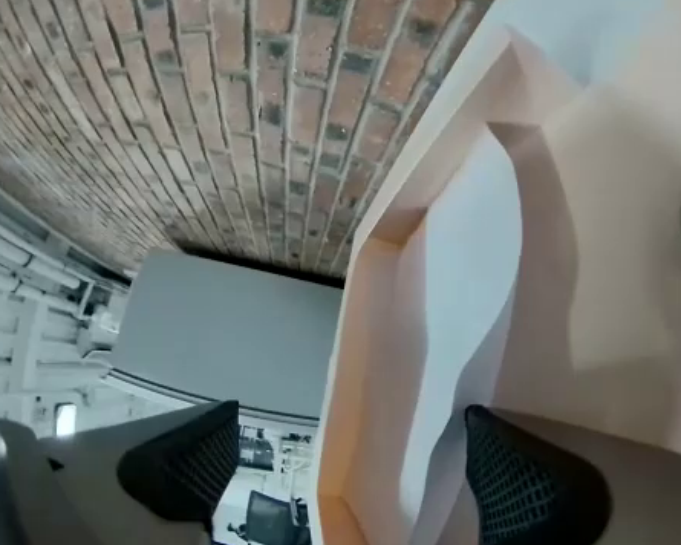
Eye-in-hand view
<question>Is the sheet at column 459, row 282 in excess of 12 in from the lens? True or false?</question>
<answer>false</answer>
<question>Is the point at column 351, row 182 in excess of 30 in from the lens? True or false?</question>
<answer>false</answer>
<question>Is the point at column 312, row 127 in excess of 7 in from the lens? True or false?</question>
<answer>true</answer>
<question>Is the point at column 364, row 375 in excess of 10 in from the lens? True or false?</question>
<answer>false</answer>
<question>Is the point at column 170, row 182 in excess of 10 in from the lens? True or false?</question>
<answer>true</answer>
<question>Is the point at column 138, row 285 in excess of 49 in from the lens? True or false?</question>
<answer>false</answer>
